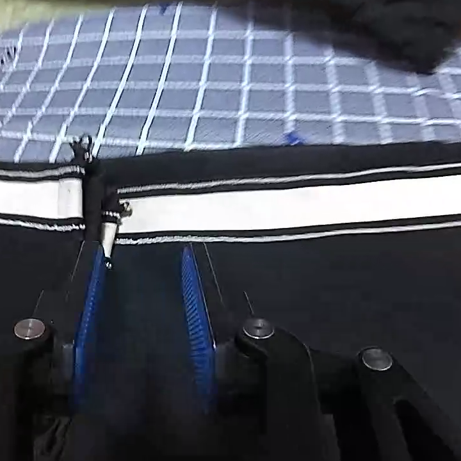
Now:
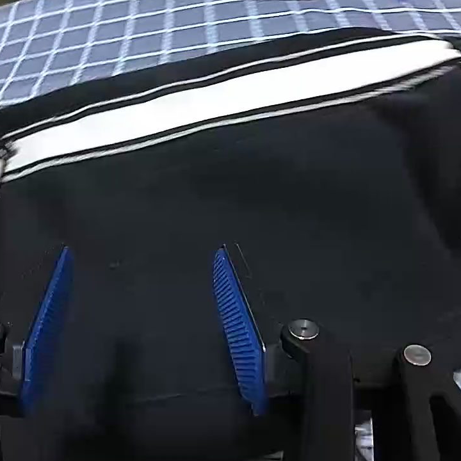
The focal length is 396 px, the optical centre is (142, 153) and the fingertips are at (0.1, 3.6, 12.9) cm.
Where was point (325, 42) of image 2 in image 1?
[454, 157]
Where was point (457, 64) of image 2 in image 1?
out of view
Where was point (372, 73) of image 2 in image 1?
out of view
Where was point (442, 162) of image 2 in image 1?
out of view
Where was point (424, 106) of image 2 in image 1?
out of view
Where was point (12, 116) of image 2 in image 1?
[130, 173]
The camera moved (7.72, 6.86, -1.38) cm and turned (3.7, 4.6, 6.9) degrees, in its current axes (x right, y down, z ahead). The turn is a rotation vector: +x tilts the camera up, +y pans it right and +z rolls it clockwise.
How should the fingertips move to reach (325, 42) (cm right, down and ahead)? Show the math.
In image 1: (454, 157)
Lens distortion: noticeable, but triangulation still works here
Without the rotation = (454, 157) rotated by (-3.7, -4.6, -6.9) degrees = (405, 148)
Parallax in y = 148 − 42 = 106 px
Pixels from centre = 148 − 153 = -5 px
Depth = (focal length × move down − pixels from centre × move ahead) ÷ parallax = (396 × 6.86 − (-5) × (-1.38)) ÷ 106 = (2716.56 − 6.9) ÷ 106 = 2709.66 ÷ 106 = 25.6 cm
Right of the camera ≈ 13.2 cm
Down from the camera ≈ -8.0 cm
From the fingertips = (right, down, depth) − fingertips = (13.2, -8.0, 25.6) − (0.1, 3.6, 12.9) = (13.1, -11.6, 12.7) cm
Would the fingertips close on that exact spot? no
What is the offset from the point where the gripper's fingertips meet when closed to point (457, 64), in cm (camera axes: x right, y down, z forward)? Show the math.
In image 1: out of view, so can't triangulate
Depth ≈ 18.8 cm
Right of the camera ≈ 20.0 cm
Down from the camera ≈ -5.7 cm
From the fingertips = (right, down, depth) − fingertips = (20.0, -5.7, 18.8) − (0.1, 3.6, 12.9) = (19.9, -9.3, 5.9) cm
Would the fingertips close on that exact spot? no
